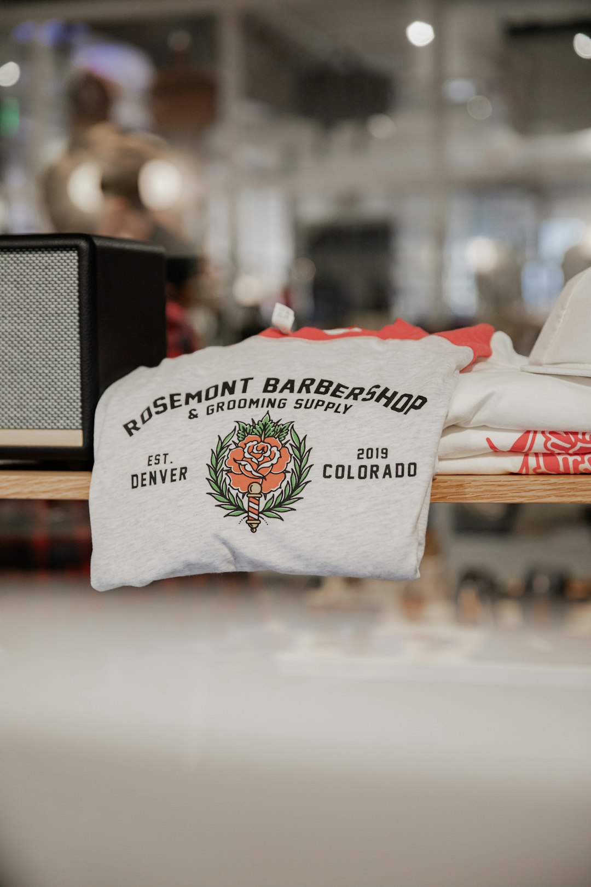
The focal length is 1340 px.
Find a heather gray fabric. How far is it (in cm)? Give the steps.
Position in the image: (270, 459)
Opposite edges: (90, 504), (443, 421)
Size in pixels = √((443 − 90)² + (504 − 421)²) = 363 px
True size ≈ 30.0 cm
Depth = focal length × true size / size in pixels = 1340 × 30.0 / 363 = 110.7 cm
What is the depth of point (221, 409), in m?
1.135
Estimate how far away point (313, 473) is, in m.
1.094
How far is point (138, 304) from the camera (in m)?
1.266
